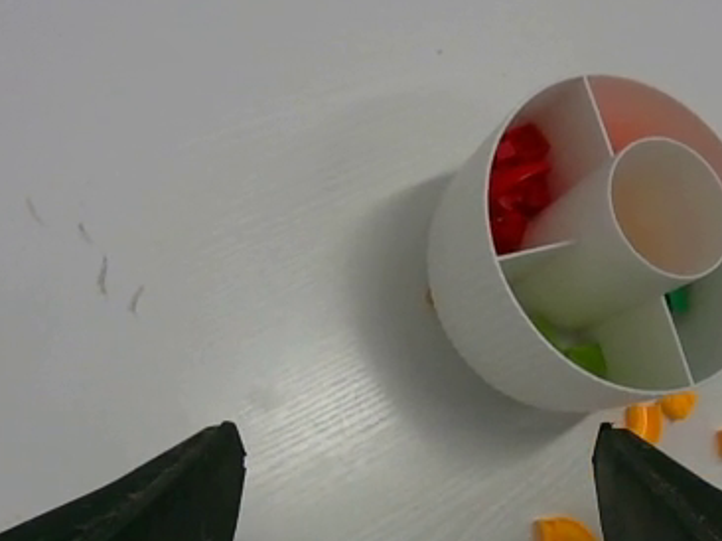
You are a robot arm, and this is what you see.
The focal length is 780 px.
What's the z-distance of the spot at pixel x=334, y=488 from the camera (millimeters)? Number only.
352
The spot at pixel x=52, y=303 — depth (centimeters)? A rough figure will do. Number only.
35
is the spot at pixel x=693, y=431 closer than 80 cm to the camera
yes
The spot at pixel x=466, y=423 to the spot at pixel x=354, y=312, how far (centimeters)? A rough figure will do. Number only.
8
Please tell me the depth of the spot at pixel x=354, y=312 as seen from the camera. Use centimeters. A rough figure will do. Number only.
38
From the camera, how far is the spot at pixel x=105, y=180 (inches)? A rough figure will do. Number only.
15
